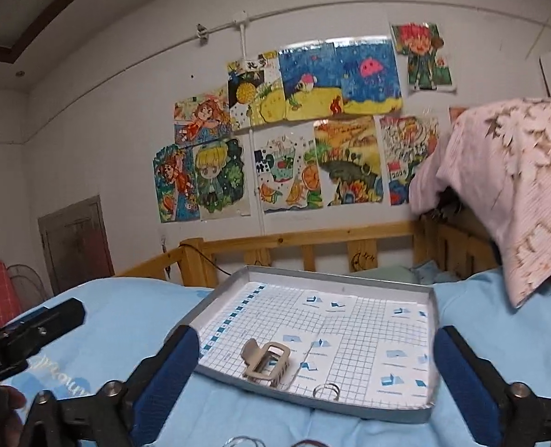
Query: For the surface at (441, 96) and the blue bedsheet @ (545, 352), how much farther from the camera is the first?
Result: 803 millimetres.
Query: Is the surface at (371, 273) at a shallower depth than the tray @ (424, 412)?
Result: No.
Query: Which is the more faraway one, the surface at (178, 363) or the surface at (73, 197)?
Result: The surface at (73, 197).
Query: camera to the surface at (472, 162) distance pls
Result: 473 millimetres.
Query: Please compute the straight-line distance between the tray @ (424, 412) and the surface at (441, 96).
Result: 1211 millimetres.
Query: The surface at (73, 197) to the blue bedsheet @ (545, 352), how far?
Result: 2203 millimetres.
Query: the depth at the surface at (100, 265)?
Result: 1586 millimetres.
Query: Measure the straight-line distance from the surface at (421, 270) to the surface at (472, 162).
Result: 644 millimetres.
